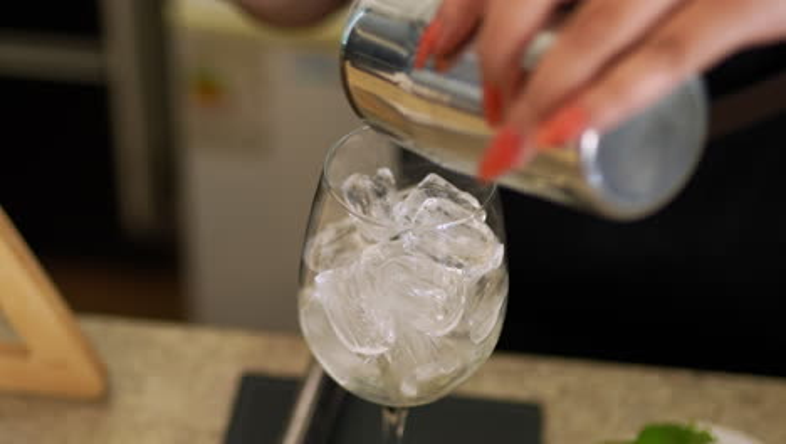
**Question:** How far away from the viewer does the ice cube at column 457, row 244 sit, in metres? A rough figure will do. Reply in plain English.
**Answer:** The ice cube at column 457, row 244 lies at roughly 0.65 metres from the camera.

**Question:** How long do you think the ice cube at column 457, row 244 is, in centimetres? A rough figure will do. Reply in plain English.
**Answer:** The overall length of the ice cube at column 457, row 244 works out to 4 centimetres.

